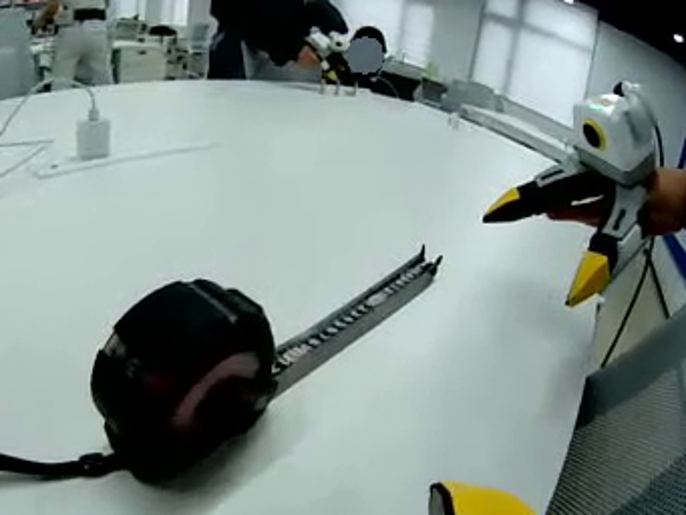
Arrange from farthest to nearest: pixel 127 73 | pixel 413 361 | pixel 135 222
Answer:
pixel 127 73
pixel 135 222
pixel 413 361

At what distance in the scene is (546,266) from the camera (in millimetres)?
548

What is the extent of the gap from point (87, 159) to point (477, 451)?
1.764 ft

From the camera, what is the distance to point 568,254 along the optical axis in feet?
2.07

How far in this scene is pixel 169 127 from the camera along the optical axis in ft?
2.20

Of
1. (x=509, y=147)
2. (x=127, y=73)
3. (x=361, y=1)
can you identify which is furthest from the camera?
(x=361, y=1)

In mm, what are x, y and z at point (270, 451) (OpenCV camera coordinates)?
(-34, 101, 203)

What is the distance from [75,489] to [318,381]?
157 millimetres

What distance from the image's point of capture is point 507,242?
57.9 centimetres

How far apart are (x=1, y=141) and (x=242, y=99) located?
62.4cm

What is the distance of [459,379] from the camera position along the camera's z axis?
297 millimetres

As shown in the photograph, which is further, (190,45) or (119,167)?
(190,45)

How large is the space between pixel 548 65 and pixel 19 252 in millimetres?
5550

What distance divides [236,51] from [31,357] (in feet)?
4.66

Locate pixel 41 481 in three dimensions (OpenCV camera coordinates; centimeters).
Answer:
(-13.4, 10.5, 13.9)

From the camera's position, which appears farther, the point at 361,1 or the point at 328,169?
the point at 361,1

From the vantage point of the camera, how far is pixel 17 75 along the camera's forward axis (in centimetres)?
77.8

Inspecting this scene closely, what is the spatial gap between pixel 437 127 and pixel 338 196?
92.6 centimetres

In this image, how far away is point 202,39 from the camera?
15.260 ft

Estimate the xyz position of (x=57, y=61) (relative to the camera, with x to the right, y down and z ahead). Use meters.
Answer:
(-1.621, -1.268, 1.956)

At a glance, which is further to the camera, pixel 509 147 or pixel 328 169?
pixel 509 147

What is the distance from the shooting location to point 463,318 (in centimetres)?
37.0

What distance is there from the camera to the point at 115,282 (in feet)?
0.93
